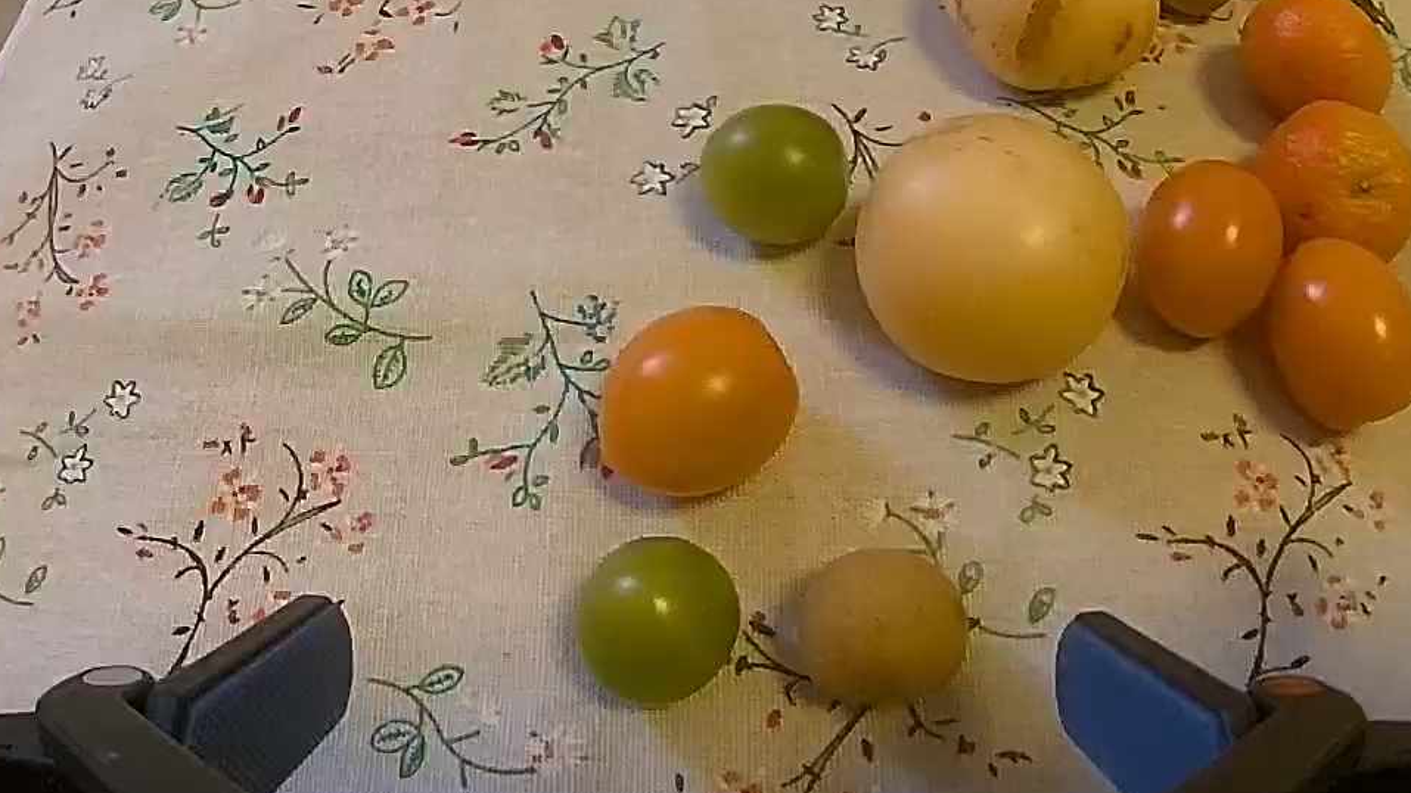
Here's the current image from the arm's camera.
Prompt: For a person standing opposite the camera and facing it, which side of the orange seen at (1339, 167) is the green fruit seen at (659, 600) on from their point of view, left or right?
Response: right

Prompt: Which way should the orange seen at (1339, 167) slide to reach the nearer side edge of the photo, right or left?
Response: right

Prompt: Suppose the green fruit seen at (659, 600) is dragged straight away from the orange-red fruit seen at (1208, 248). Which way does it move in the camera's view, right or left?
Response: left

